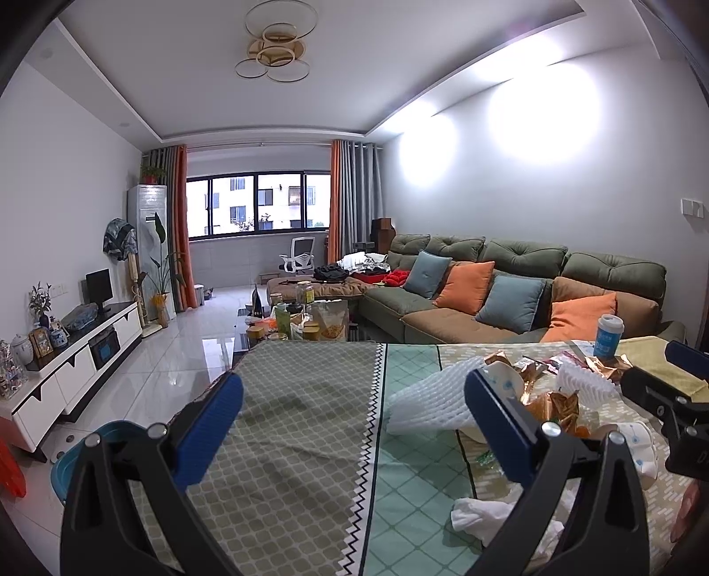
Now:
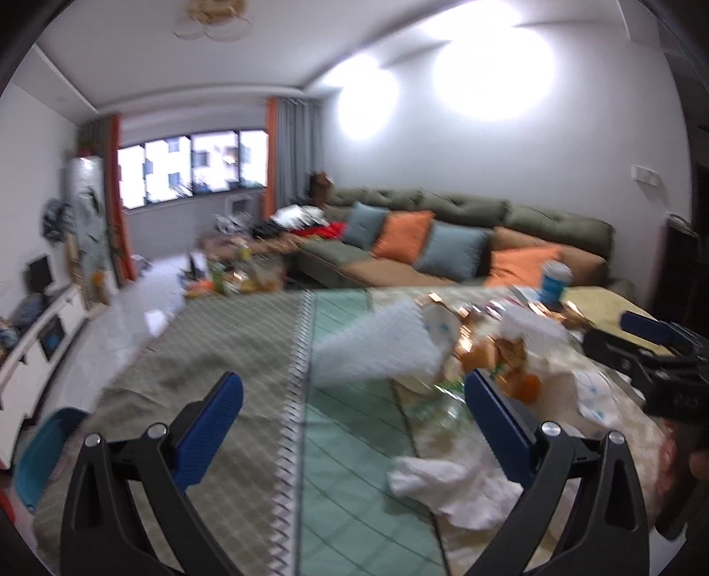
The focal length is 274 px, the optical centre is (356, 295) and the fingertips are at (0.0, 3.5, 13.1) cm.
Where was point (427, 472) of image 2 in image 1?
[484, 511]
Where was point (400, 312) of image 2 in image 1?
[468, 367]
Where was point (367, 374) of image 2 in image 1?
[437, 424]
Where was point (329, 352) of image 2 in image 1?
[402, 402]
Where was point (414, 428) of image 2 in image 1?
[476, 473]
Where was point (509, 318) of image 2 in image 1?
[565, 374]
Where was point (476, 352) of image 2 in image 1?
[533, 406]
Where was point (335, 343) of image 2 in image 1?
[407, 394]
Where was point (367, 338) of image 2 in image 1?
[437, 391]
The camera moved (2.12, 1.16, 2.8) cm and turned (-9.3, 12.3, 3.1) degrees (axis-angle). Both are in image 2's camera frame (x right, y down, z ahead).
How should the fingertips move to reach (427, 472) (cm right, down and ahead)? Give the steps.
Match in image 1: (484, 511)
Lens distortion: too large to triangulate
Depth by eye ≈ 15.6 cm
Right of the camera ≈ 5.0 cm
Down from the camera ≈ 12.4 cm
From the fingertips = (right, down, depth) - fingertips = (5.0, 12.4, 15.6) - (0.0, 3.5, 13.1) = (5.0, 8.9, 2.5) cm
Between the fingers? no
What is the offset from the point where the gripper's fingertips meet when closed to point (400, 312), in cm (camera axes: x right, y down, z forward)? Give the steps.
Match in image 1: (468, 367)
Lens distortion: small
Corrected for the turn = (468, 367) rotated by (9.3, -12.3, -3.1) degrees = (404, 314)
Shift in x = 404 - 400 = 4 px, too small to triangulate
Depth by eye ≈ 26.1 cm
Right of the camera = (x - centre x) × depth / focal length = (400 - 356) × 26.1 / 274 = 4.2 cm
Down from the camera = (y - centre y) × depth / focal length = (312 - 295) × 26.1 / 274 = 1.6 cm
From the fingertips = (right, down, depth) - fingertips = (4.2, 1.6, 26.1) - (0.0, 3.5, 13.1) = (4.2, -1.9, 13.0) cm
Between the fingers? no
